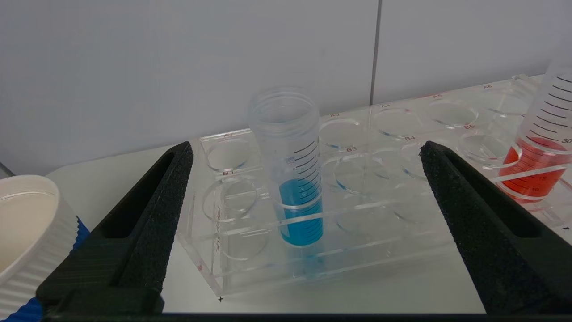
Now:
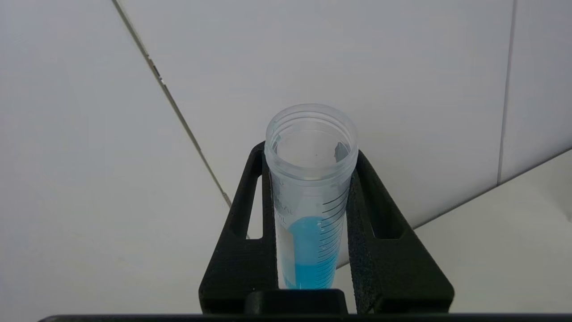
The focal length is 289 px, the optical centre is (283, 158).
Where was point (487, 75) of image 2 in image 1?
out of view
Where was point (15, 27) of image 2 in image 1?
out of view
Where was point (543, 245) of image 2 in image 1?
out of view
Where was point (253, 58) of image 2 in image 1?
out of view
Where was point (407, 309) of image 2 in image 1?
on the gripper
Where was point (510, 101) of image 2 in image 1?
out of view
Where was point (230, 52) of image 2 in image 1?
out of view
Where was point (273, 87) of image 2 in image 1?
out of view
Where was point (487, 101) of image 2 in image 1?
out of view
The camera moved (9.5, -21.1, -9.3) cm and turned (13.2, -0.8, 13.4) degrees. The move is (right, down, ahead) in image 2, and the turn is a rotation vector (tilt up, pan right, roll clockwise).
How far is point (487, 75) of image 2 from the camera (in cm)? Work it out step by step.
Same point in image 1: out of view, so can't triangulate
Depth by eye: about 35.6 cm
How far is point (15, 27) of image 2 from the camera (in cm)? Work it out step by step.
Same point in image 1: out of view, so can't triangulate
Depth by eye: about 22.3 cm
